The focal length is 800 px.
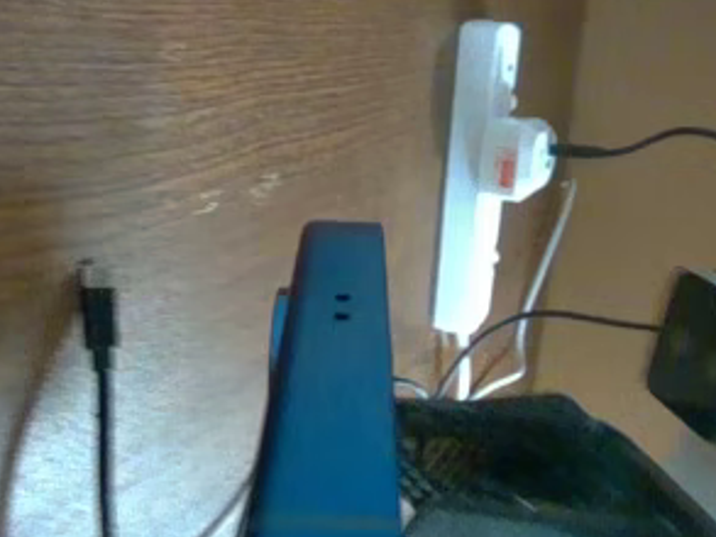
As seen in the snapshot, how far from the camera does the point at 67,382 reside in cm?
23.9

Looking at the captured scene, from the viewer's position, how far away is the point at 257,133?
1.028 ft

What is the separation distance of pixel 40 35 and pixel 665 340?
20.3 centimetres

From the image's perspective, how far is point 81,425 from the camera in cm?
24.7

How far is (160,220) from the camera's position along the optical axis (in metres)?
0.267

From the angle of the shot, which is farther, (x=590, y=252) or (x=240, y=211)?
(x=590, y=252)

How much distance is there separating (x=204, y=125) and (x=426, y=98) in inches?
8.47

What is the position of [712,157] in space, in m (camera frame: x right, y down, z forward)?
(0.365, -0.114, 0.830)

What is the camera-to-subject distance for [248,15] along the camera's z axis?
0.294 m

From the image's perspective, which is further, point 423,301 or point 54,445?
point 423,301

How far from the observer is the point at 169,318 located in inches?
11.06

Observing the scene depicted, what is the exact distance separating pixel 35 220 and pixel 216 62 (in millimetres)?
95

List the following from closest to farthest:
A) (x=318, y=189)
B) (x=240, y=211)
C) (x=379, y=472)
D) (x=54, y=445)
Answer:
1. (x=379, y=472)
2. (x=54, y=445)
3. (x=240, y=211)
4. (x=318, y=189)

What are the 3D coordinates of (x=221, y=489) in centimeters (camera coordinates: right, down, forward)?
(-5.8, 9.4, 33.2)

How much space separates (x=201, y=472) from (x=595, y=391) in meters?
0.728

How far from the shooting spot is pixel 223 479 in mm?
332

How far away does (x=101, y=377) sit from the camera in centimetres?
24.4

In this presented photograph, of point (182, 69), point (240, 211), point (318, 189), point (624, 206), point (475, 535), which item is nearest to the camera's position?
point (475, 535)

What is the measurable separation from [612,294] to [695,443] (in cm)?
70.3

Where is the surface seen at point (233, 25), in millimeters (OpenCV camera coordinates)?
(-45, -87, 287)

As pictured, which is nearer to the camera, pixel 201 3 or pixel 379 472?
pixel 379 472

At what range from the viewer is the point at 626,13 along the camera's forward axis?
0.837 meters

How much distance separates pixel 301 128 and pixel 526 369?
61.8 cm
